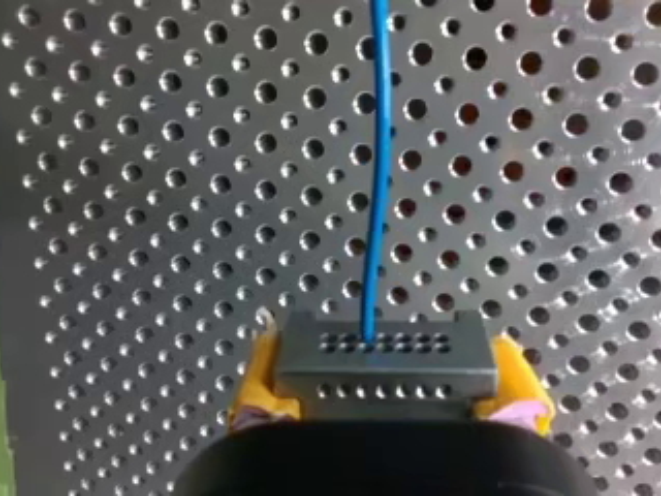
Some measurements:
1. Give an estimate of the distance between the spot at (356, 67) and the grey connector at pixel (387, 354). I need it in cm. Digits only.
15.4
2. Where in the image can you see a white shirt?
no white shirt in view
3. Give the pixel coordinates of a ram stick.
not in the image
